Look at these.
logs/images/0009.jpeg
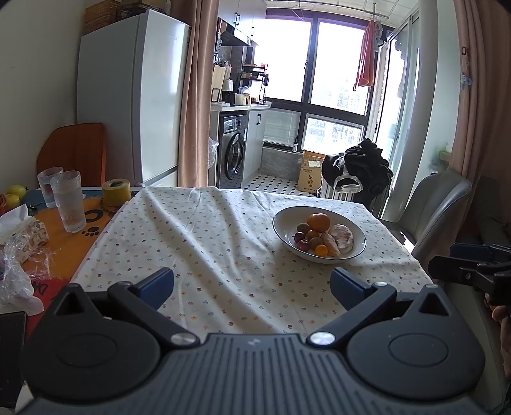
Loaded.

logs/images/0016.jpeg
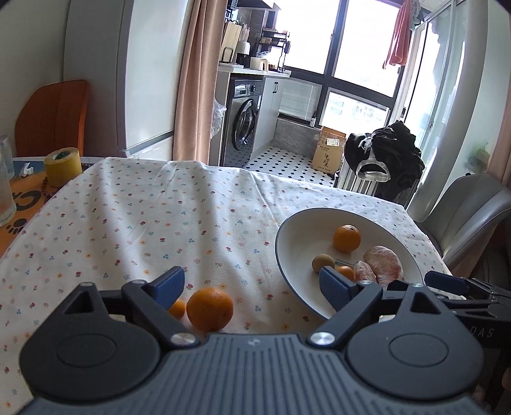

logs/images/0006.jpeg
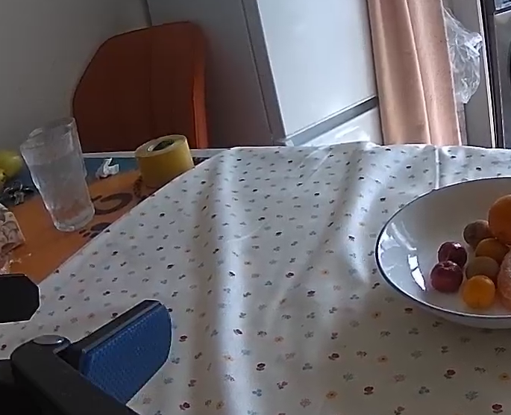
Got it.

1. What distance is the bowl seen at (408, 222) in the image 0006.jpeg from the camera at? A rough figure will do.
I'd estimate 48 centimetres.
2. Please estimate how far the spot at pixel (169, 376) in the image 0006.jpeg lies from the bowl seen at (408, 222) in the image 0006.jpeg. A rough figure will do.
Straight line: 24 centimetres.
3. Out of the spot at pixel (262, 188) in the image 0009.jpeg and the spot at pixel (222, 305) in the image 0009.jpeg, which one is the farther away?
The spot at pixel (262, 188) in the image 0009.jpeg, I'd say.
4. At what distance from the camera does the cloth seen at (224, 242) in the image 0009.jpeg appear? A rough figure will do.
I'd say 47 centimetres.
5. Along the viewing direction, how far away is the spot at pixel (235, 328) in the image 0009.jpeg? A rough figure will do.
Somewhere near 30 centimetres.
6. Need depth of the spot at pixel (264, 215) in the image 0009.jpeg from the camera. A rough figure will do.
Estimated at 59 centimetres.
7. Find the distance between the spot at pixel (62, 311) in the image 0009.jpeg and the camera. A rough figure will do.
Approximately 6 centimetres.
